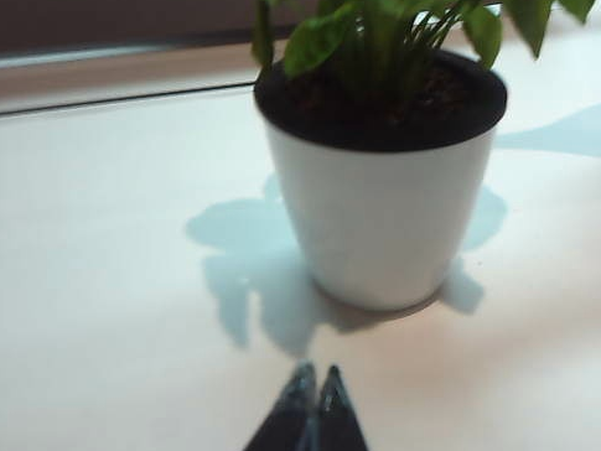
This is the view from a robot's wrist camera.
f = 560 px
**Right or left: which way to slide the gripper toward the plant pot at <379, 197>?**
Right for the plant pot at <379, 197>.

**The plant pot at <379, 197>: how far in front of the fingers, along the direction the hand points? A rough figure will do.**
Roughly 6 in.

